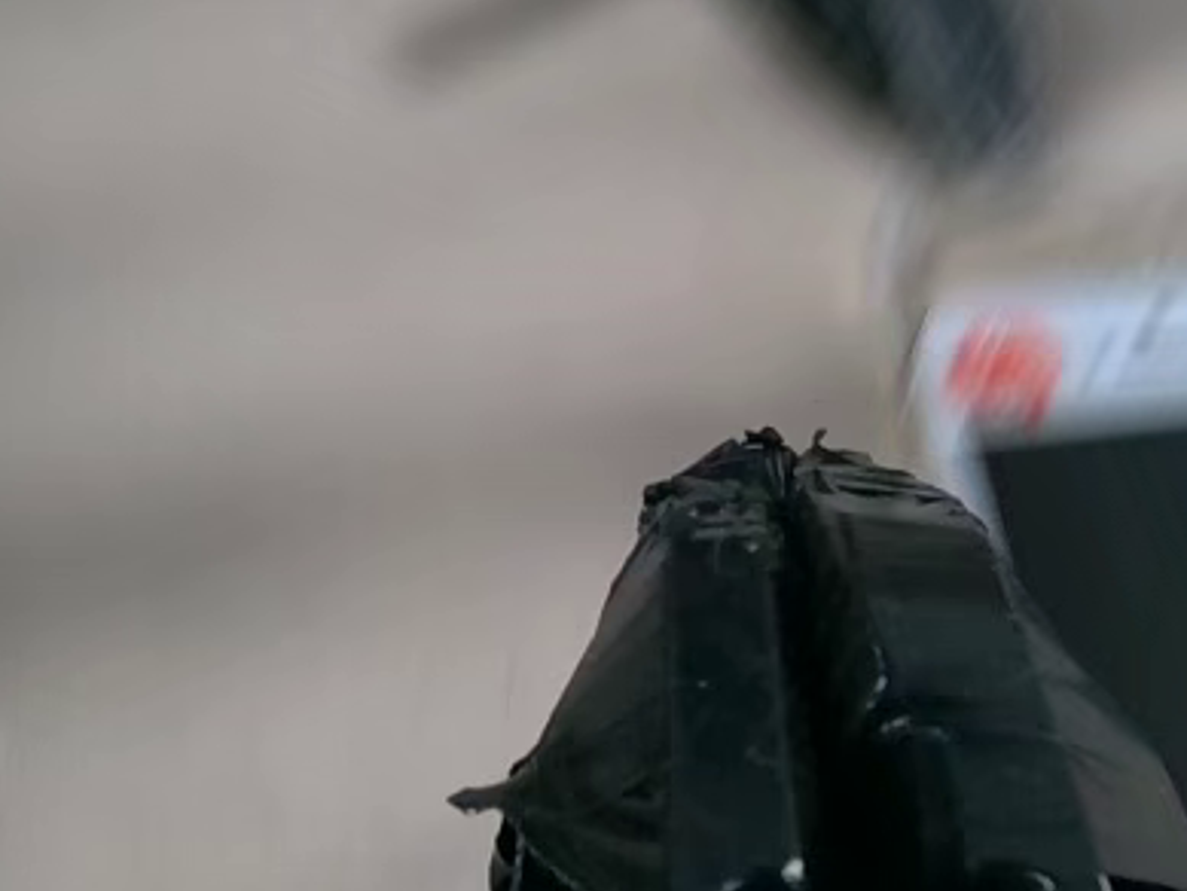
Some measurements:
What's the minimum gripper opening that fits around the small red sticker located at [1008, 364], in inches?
0.5 inches
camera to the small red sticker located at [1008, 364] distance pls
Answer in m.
0.147 meters
